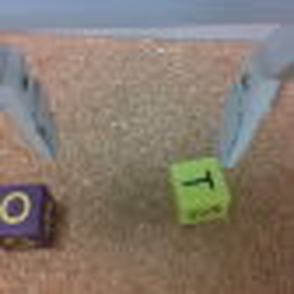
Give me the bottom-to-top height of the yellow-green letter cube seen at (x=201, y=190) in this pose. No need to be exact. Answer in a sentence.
The yellow-green letter cube seen at (x=201, y=190) stands 0.03 m high.

